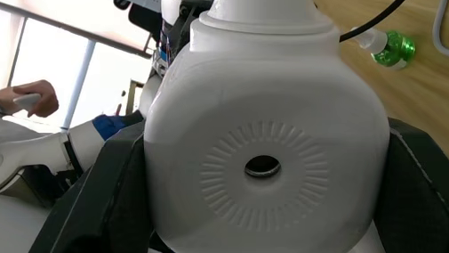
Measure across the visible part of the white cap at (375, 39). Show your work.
True size ≈ 3.2 cm
Edge pixels: (361, 47), (386, 34)
Size in the image = sqrt((386 - 361)^2 + (47 - 34)^2) = 28 px
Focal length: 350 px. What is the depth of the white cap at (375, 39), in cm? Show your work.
Distance = focal length * true size / size in the image = 350 * 3.2 / 28 = 40.0 cm
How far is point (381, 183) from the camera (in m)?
0.084
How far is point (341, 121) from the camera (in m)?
0.075
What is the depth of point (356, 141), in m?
0.076
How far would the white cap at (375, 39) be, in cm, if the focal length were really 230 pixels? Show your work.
Distance = focal length * true size / size in the image = 230 * 3.2 / 28 = 26.3 cm
